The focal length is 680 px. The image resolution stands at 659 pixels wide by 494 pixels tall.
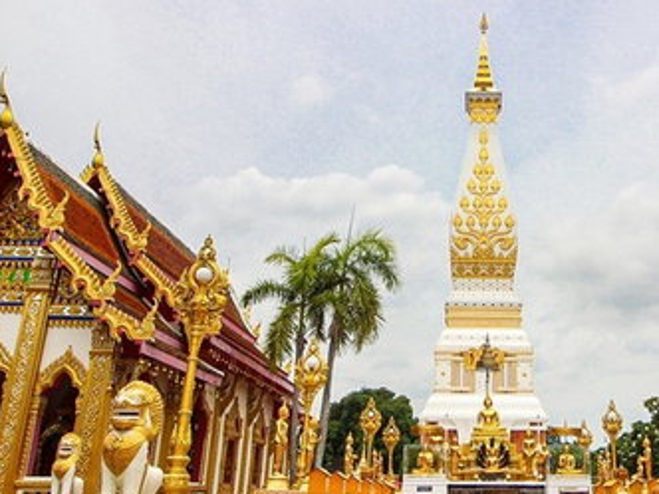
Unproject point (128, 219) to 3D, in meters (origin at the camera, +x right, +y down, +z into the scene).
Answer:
(-4.80, -0.62, 18.76)

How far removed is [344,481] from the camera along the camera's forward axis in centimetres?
1350

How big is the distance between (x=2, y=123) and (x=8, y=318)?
423 cm

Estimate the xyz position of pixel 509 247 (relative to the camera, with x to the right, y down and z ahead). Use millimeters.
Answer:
(9760, 19, 35788)

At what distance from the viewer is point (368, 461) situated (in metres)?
21.0

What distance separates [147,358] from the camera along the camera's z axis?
51.3 feet

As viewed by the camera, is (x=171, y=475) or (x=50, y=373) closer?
(x=171, y=475)

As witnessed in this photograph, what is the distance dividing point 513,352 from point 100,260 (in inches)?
808

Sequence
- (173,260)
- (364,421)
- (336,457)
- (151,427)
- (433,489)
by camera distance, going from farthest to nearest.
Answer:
(336,457) > (173,260) > (364,421) > (433,489) > (151,427)

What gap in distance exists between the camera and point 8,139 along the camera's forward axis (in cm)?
1683

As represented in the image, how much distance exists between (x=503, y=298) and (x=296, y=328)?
17494mm

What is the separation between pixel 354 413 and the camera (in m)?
59.0

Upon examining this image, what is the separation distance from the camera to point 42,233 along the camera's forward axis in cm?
1661

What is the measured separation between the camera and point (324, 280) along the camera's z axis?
66.5 ft

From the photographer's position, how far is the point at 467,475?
55.9 feet

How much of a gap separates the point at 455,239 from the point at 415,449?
1274 centimetres

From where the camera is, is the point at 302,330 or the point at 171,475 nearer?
the point at 171,475

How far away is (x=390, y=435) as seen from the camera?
22.1 metres

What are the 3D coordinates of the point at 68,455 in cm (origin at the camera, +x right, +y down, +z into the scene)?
(-361, 304, 1075)

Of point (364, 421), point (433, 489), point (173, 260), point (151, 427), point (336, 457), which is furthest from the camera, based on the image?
point (336, 457)

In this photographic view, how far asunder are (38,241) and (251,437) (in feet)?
33.3

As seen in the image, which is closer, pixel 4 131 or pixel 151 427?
pixel 151 427

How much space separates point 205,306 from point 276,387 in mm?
15478
